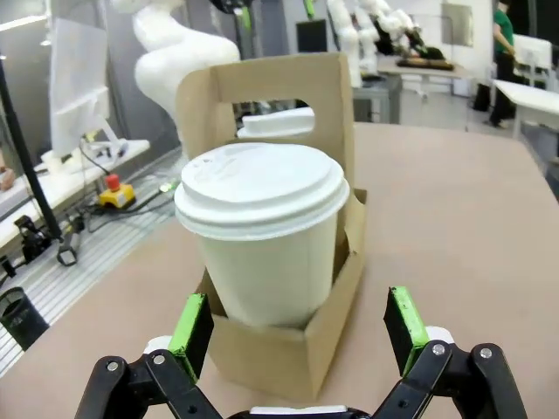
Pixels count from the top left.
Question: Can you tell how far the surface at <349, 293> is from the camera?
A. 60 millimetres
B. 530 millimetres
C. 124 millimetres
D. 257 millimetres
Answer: D. 257 millimetres

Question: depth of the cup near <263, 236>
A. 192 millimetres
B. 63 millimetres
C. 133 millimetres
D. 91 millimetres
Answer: C. 133 millimetres

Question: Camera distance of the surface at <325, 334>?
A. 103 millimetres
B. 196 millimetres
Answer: B. 196 millimetres

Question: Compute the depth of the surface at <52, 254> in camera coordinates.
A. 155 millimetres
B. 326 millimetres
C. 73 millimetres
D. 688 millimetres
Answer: D. 688 millimetres

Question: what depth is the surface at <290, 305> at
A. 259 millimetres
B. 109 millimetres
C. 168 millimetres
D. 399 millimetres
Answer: C. 168 millimetres

